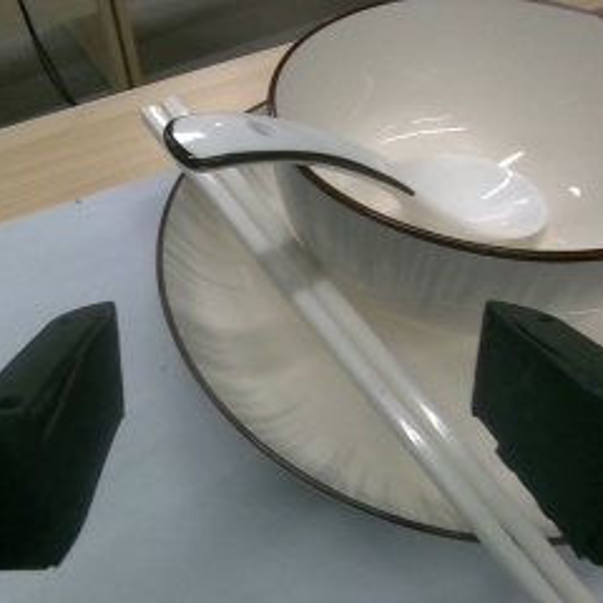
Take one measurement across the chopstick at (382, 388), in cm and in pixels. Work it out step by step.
Physical size ~ 1.1 cm
Endpoints: (369, 399), (402, 372)
Size in the image = sqrt((402 - 369)**2 + (399 - 372)**2) = 43 px
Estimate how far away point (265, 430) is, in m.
0.144
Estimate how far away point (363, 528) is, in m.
0.149
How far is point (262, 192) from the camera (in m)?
0.210
